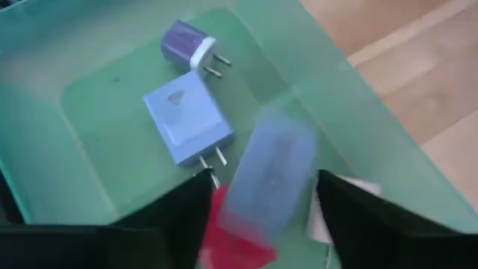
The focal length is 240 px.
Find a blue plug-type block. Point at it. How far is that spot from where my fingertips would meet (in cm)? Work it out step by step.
Where the fingertips would meet: at (263, 179), depth ≈ 11.0 cm
Blue plug-type block: at (195, 130), depth ≈ 16.5 cm
Ahead = object depth - fingertip depth = 16.5 - 11.0 = 5.5 cm
Right of the fingertips ≈ -4.1 cm
Down from the fingertips ≈ -2.4 cm
Straight-line distance = sqrt(ahead^2 + right^2 + down^2) = sqrt(5.5^2 + (-4.1)^2 + (-2.4)^2) = 7.3 cm
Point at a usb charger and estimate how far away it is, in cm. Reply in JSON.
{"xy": [188, 45], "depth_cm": 17.8}
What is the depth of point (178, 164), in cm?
16.5
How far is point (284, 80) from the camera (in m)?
0.205
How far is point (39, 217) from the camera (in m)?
0.170
